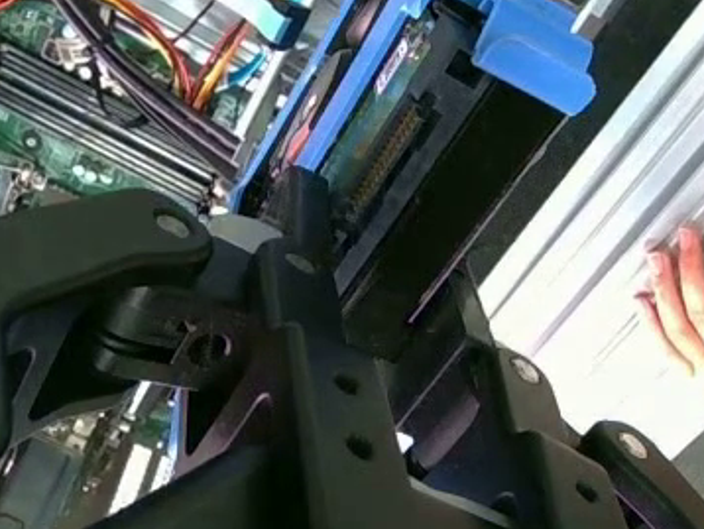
What depth would a depth sensor at the camera report for the disk @ (400, 122)?
5.3 inches.
Between pixel (61, 388) and pixel (93, 87), which is nearer the lens?
Pixel (61, 388).
Is pixel (189, 113) less than 6 inches out from the lens? Return a boolean.
False
Answer this for the image: pixel (565, 160) closer to the camera than pixel (679, 349)? Return a boolean.
True
Is pixel (675, 209) or is pixel (443, 223) the farther one from the camera?
Pixel (675, 209).
From pixel (675, 209), how far is pixel (679, 349)?
3.4 inches.
